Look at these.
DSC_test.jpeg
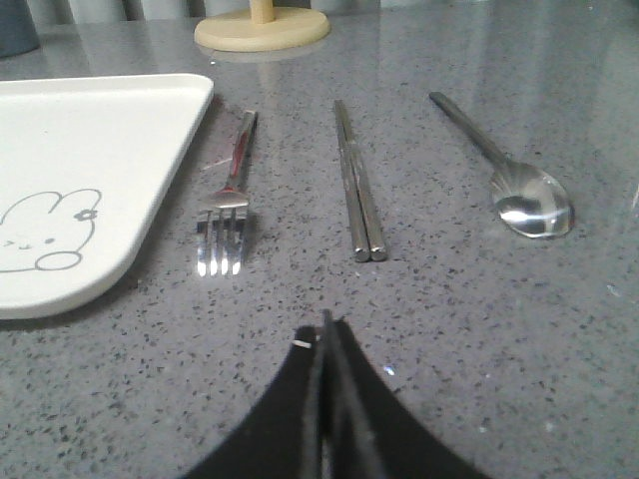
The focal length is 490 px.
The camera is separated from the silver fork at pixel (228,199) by twenty-four centimetres.
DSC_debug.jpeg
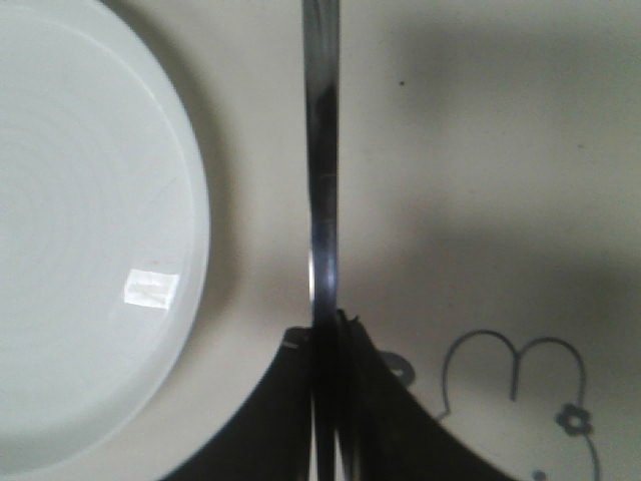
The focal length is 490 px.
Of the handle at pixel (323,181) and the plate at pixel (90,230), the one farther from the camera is the plate.
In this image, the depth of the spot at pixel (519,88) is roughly seventeen centimetres.
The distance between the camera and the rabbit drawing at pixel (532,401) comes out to seventeen centimetres.
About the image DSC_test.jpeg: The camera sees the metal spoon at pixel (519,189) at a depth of twenty-five centimetres.
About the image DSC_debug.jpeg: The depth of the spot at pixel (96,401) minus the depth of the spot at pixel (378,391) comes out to eleven centimetres.
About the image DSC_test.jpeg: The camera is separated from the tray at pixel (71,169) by thirty centimetres.
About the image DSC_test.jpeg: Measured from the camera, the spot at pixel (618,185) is twenty-six centimetres away.
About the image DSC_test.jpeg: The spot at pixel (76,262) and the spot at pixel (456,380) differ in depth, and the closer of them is the spot at pixel (456,380).
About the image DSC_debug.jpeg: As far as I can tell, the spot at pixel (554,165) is seventeen centimetres from the camera.
